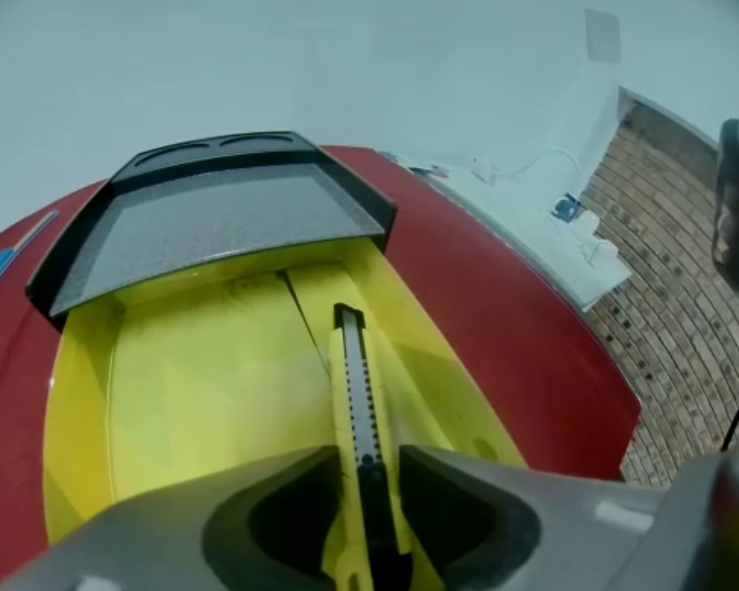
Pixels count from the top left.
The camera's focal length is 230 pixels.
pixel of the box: 167,400
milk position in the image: not visible
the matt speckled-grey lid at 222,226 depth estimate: 14.2 cm
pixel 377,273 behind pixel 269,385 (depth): 4.9 cm
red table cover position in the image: 534,352
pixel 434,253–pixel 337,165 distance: 14.6 cm
